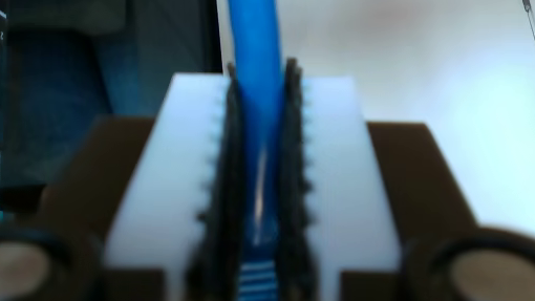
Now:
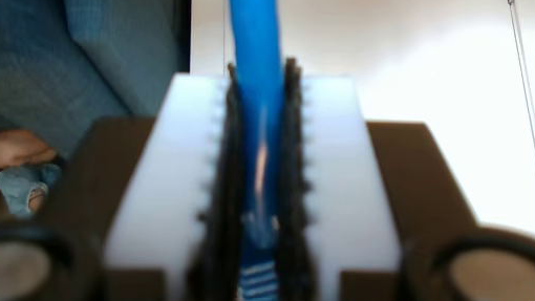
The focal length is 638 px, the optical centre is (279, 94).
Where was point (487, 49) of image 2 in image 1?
[509, 60]
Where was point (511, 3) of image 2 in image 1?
[528, 10]
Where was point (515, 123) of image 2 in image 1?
out of view
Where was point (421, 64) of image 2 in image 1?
[445, 81]
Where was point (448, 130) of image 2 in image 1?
[478, 144]
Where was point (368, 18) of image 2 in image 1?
[389, 42]
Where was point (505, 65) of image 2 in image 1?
[528, 73]
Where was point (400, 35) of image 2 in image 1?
[422, 55]
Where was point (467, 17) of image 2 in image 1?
[486, 30]
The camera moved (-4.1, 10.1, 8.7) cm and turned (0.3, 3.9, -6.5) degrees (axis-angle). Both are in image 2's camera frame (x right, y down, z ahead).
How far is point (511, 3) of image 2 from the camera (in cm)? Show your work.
Match in image 1: (528, 10)
Lens distortion: small
Corrected for the turn = (528, 10) rotated by (-0.3, -3.9, 6.5) degrees = (487, 41)
Parallax in y = 41 − 3 = 38 px
Pixels from centre = 41 − 94 = -53 px
Depth = (focal length × move down − pixels from centre × move ahead) ÷ parallax = (638 × 10.1 − (-53) × 8.7) ÷ 38 = (6443.8 − (-461.1)) ÷ 38 = 6904.9 ÷ 38 = 181.7 cm
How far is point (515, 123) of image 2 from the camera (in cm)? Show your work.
Match in image 1: out of view, so can't triangulate
Depth ≈ 167.0 cm
